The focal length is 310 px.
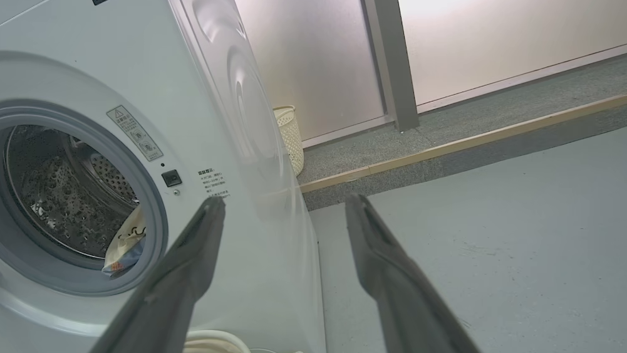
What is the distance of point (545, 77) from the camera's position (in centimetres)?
130.7

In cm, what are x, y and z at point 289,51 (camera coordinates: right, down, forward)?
(-10.7, -54.2, 131.3)

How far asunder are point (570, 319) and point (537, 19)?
3.961ft

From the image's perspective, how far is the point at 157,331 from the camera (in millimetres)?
67

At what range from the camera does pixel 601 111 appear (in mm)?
1049

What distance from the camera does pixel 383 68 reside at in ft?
4.17

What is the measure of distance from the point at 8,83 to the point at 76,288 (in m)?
0.36

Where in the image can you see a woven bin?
[290, 139]

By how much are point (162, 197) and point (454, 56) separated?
132.0 cm

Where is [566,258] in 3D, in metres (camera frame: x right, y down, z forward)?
(0.548, 0.178, 0.714)

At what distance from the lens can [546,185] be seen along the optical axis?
3.086 ft

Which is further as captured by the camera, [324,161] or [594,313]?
[324,161]

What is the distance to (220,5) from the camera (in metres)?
0.51

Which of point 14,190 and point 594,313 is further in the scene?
point 594,313

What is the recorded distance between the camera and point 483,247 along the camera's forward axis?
813 millimetres

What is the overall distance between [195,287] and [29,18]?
0.43m

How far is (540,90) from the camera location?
124.3 cm

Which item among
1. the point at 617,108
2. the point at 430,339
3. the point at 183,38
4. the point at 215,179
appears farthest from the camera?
the point at 617,108
